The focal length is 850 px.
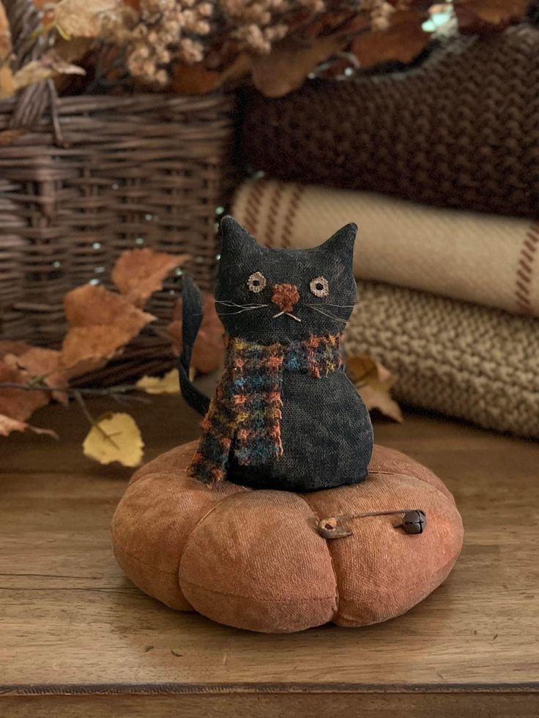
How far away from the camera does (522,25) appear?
0.67 meters

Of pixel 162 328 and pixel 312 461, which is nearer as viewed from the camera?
pixel 312 461

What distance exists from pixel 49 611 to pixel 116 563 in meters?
0.06

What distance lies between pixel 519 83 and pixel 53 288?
1.31 ft

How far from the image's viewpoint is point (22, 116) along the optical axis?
62 cm

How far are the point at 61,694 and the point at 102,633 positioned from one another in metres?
0.05

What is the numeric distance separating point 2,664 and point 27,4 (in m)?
0.50

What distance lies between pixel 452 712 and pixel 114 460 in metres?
0.31

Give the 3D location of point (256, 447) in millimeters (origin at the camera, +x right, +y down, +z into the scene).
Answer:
(-7, 46, 445)

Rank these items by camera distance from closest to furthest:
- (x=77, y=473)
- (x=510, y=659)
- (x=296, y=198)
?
(x=510, y=659)
(x=77, y=473)
(x=296, y=198)

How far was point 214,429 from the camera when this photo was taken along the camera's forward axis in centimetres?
45

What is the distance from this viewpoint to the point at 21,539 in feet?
1.71

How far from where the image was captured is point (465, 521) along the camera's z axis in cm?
55

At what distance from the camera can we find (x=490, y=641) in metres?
0.42

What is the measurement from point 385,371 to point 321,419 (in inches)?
10.0

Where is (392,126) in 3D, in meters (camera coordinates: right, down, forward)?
(0.10, -0.18, 0.67)

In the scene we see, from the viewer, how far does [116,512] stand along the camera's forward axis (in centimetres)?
47

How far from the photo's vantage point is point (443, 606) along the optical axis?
0.45 metres

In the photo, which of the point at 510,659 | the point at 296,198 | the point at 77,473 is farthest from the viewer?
the point at 296,198

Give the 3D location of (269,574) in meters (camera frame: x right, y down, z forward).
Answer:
(0.00, 0.10, 0.40)

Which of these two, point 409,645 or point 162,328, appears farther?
point 162,328

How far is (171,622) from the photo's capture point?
433 millimetres
